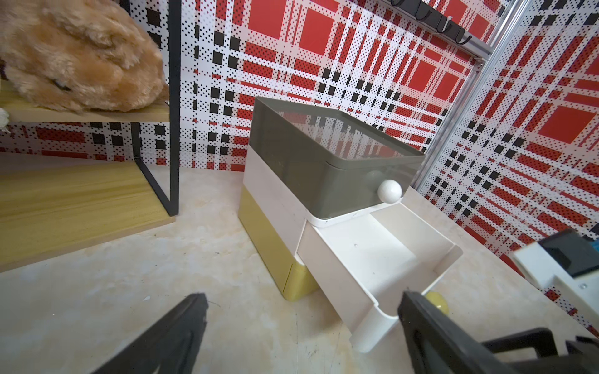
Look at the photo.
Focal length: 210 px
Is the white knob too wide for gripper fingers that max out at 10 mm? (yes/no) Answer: Yes.
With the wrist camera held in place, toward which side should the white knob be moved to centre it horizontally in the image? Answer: Left.
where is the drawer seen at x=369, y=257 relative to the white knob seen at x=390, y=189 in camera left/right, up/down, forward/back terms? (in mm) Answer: 11 mm to the left; 94 mm down; 46 mm forward.
